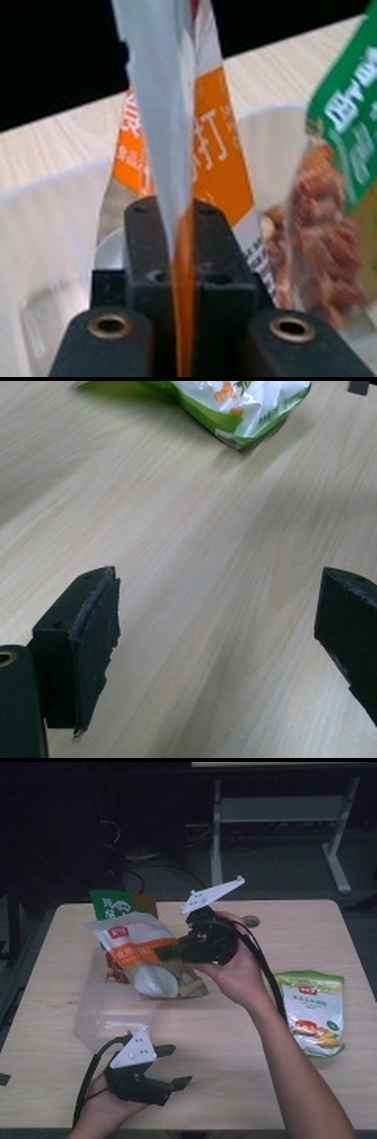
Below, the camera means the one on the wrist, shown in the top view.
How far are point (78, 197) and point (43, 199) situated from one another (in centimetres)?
2.2

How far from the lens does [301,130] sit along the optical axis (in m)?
0.36

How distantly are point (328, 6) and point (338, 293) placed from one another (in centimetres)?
109.3

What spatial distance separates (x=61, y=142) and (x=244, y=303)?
0.42 metres

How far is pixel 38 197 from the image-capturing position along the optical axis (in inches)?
12.58

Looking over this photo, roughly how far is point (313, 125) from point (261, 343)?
0.28m

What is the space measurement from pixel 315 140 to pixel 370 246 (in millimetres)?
94

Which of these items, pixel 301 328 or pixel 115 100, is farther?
pixel 115 100

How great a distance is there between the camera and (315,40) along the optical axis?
557 mm

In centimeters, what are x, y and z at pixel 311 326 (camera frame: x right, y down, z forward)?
(1.6, 1.8, 7.3)

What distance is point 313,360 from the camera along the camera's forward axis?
0.214ft

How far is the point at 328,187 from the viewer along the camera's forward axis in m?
0.30

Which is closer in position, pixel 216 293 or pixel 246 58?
pixel 216 293

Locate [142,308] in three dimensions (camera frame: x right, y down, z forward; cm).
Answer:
(-0.7, 1.7, 7.7)

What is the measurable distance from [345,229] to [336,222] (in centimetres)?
1.2

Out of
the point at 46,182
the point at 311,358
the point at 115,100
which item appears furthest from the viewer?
the point at 115,100

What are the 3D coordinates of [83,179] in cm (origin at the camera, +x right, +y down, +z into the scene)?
(-6.5, -0.5, 32.6)

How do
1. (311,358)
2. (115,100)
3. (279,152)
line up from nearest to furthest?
(311,358) → (279,152) → (115,100)

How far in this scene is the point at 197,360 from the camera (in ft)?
0.26

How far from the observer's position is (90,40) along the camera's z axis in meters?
0.93

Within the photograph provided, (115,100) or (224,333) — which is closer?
(224,333)

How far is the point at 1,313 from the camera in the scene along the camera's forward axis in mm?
325

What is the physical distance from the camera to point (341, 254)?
0.888 feet
